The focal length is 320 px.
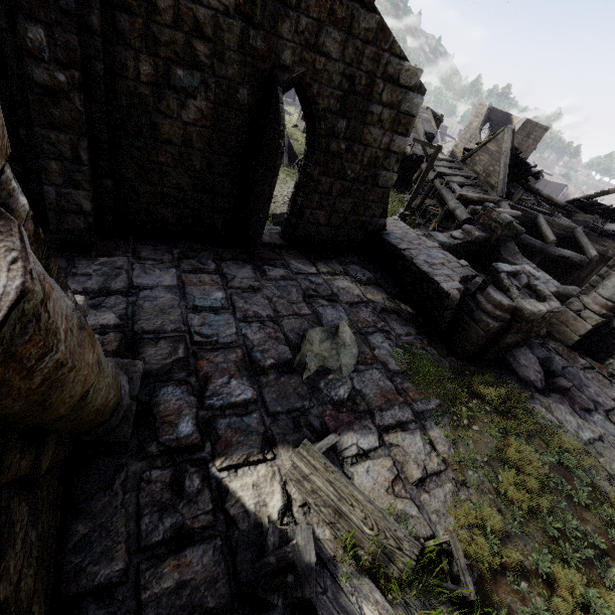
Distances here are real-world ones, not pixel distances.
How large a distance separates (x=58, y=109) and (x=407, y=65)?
23.3ft

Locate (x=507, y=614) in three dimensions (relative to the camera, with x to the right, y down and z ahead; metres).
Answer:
(2.50, 3.85, 4.08)

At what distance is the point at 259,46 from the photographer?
6.20 m

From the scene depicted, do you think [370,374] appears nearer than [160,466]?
No

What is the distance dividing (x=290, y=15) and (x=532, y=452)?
30.5 ft

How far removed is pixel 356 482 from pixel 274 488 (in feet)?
4.13

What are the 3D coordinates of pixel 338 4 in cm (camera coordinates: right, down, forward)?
(60, -585, 624)

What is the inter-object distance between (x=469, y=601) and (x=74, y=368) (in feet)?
17.4

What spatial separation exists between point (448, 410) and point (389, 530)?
3.09m

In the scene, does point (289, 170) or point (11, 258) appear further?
point (289, 170)

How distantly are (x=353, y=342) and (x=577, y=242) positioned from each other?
61.6 feet

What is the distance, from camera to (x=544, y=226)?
17.2m

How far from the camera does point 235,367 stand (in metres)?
5.60

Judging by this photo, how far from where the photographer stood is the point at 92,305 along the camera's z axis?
563 cm

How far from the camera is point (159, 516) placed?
3.69 metres

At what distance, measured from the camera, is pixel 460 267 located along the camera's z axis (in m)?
8.53

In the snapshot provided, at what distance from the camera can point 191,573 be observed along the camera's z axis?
343 cm

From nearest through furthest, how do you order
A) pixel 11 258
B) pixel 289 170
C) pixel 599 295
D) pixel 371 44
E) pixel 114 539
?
1. pixel 11 258
2. pixel 114 539
3. pixel 371 44
4. pixel 599 295
5. pixel 289 170

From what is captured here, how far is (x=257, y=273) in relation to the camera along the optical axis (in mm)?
8088

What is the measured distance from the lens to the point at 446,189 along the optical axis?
1968cm

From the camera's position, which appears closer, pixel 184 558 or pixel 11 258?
pixel 11 258

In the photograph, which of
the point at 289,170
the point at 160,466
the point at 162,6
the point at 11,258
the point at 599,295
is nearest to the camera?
the point at 11,258

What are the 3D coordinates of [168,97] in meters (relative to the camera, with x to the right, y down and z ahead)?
(-2.70, -4.07, 6.20)
